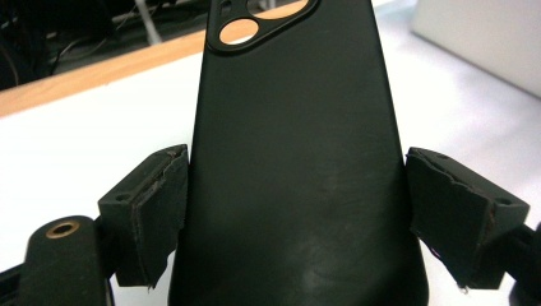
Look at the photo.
### How far apart, point to point, are the surface at (466, 109) and the surface at (75, 56)? A rough figure will do. Answer in a sentence.
The distance of the surface at (466, 109) from the surface at (75, 56) is about 191 centimetres.

### Distance from the surface at (79, 72) to the surface at (285, 33)? A rough figure will do. Answer in a sentence.
The straight-line distance between the surface at (285, 33) and the surface at (79, 72) is 40 centimetres.

### The surface at (285, 33) and the surface at (79, 72): which of them is farther from the lens? Answer in a sentence.
Comparing how far the surface at (285, 33) and the surface at (79, 72) are from the camera, the farther is the surface at (79, 72).

### Quick one: depth of the surface at (377, 121)? A rough figure will do. Answer in a sentence.
The surface at (377, 121) lies at roughly 9 centimetres from the camera.

### Depth of the surface at (36, 73) from the viewer? A rough figure will do. Answer in a sentence.
In this image, the depth of the surface at (36, 73) is roughly 126 centimetres.

### Camera-to-surface at (75, 56) range? A rough figure will do. Answer in a sentence.
The range from the camera to the surface at (75, 56) is 157 centimetres.

